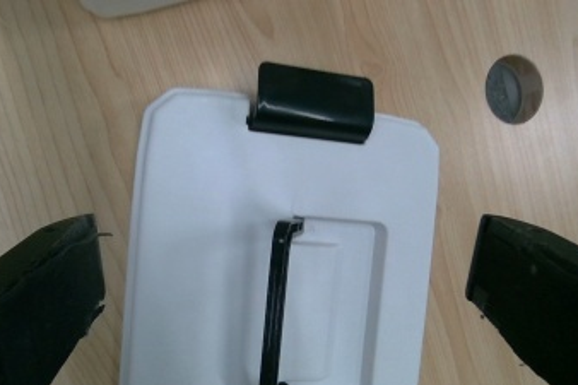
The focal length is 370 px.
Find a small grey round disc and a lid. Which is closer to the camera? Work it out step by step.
Small grey round disc: at (513, 89), depth ≈ 26.6 cm
Lid: at (207, 257), depth ≈ 19.9 cm
Compare the depths: 19.9 < 26.6
Closer: lid
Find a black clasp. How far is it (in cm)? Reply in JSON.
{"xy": [315, 103], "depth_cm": 19.5}
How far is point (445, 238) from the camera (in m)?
0.259
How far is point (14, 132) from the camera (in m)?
0.202
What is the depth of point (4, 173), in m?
0.202
